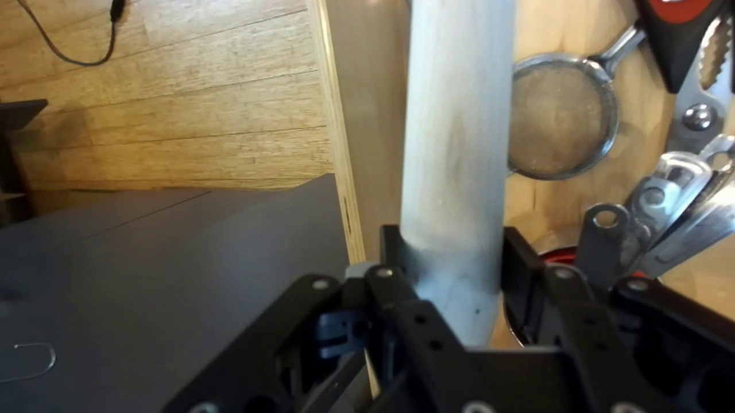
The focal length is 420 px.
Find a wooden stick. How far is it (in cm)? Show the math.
Location: (460, 61)
Edge pixels: (403, 168), (505, 173)
Size in the image = sqrt((505 - 403)^2 + (173 - 168)^2) = 102 px
Actual size: about 3.7 cm
Depth = focal length * actual size / size in the image = 420 * 3.7 / 102 = 15.2 cm
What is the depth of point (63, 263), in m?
0.785
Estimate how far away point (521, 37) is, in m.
0.251
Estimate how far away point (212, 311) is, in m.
0.483
